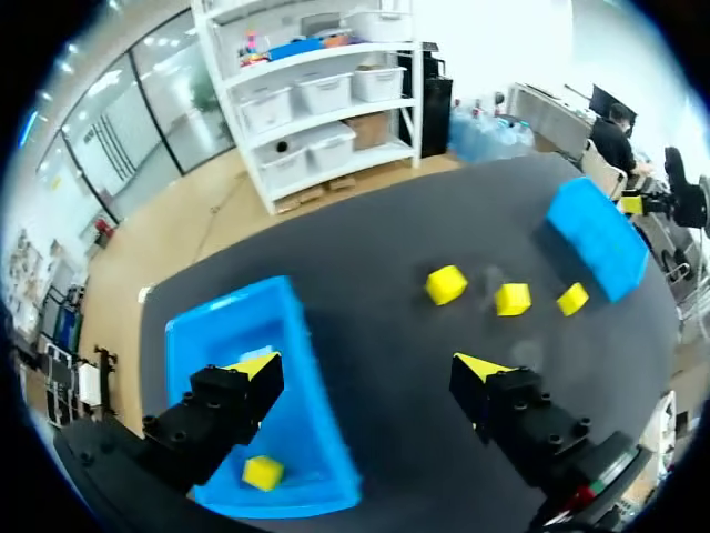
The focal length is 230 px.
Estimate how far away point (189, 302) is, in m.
0.295
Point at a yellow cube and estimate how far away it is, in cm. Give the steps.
Position in the image: (447, 282)
Edge pixels: (429, 295), (462, 273)
Size in pixels = √((462 - 429)² + (295 - 273)²) = 40 px
Physical size ≈ 4.7 cm
Depth = focal length × physical size / size in pixels = 230 × 4.7 / 40 = 27.0 cm
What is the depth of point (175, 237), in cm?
145.1
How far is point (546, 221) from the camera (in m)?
0.337
